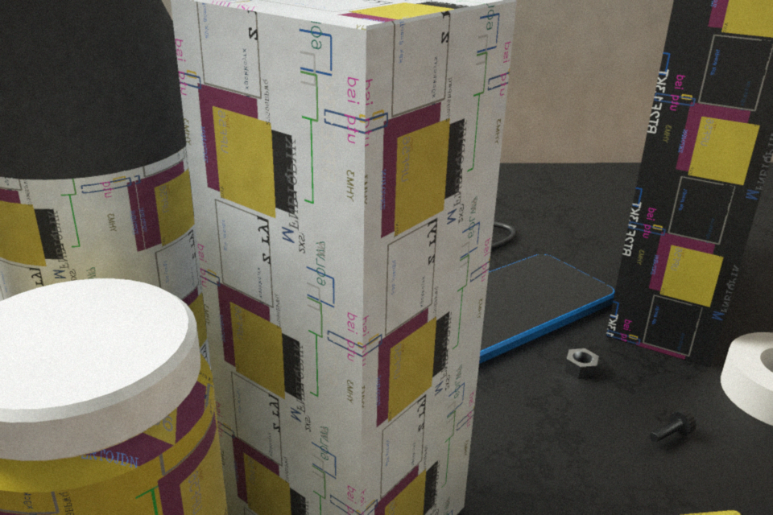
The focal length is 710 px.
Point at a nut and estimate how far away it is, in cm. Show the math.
Position in the image: (581, 364)
Opposite edges: (566, 360), (596, 366)
Span in the image = sqrt((596 - 566)**2 + (366 - 360)**2) = 31 px
Actual span ~ 1.6 cm
Depth = focal length * actual span / span in the image = 710 * 1.6 / 31 = 36.6 cm
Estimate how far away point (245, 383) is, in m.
0.245
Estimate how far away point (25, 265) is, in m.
0.235
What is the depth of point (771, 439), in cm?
34.5
